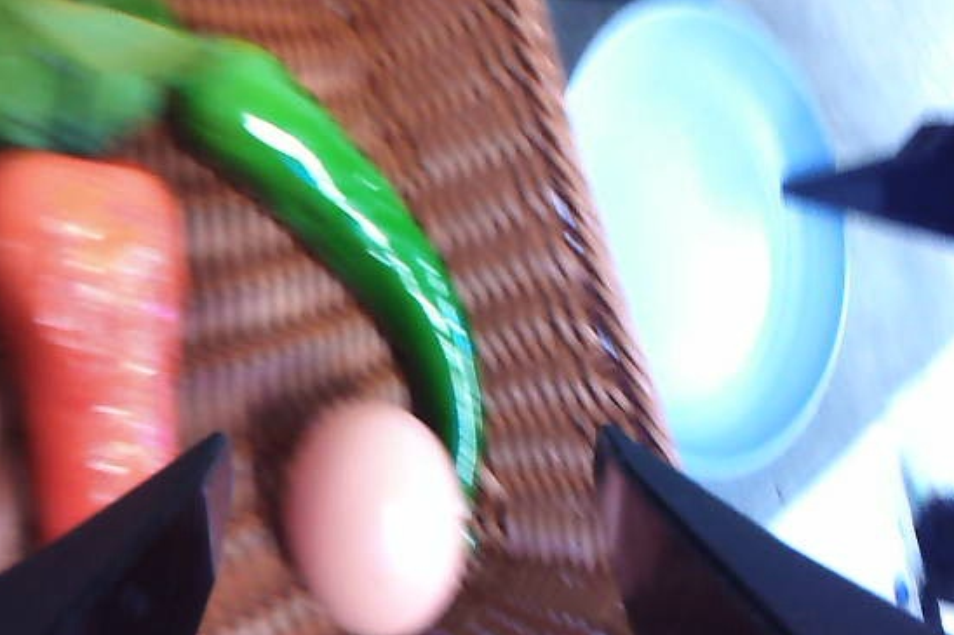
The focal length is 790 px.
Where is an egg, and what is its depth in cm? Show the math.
Position in the image: (373, 503)
Endpoints: (284, 521), (465, 521)
Size in the image = 465 - 284 = 181 px
True size ~ 4.6 cm
Distance from the camera = focal length * true size / size in the image = 790 * 4.6 / 181 = 20.1 cm
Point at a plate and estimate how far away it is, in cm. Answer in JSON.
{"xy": [693, 117], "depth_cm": 41.6}
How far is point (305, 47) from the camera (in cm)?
25.6
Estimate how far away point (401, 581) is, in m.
0.189
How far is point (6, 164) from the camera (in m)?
0.159
